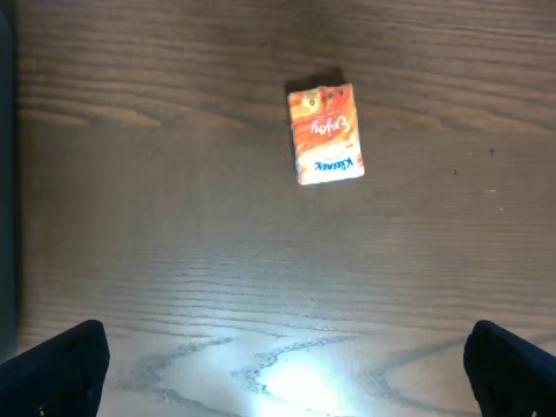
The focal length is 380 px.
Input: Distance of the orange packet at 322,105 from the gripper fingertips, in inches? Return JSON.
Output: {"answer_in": 9.1}
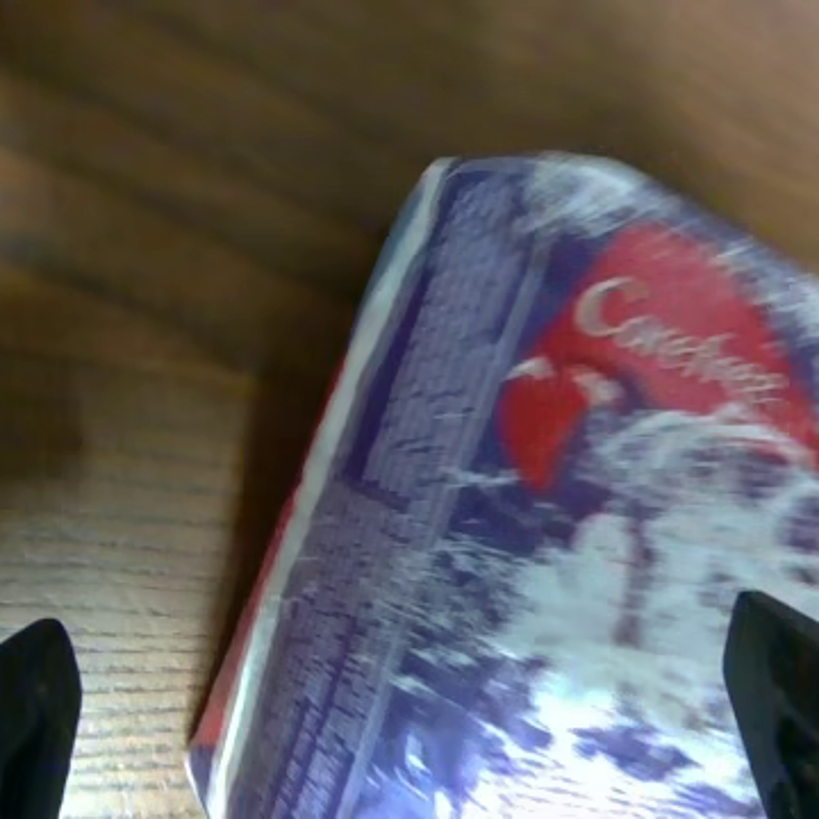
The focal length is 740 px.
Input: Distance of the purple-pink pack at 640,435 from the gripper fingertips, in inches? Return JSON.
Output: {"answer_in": 1.9}
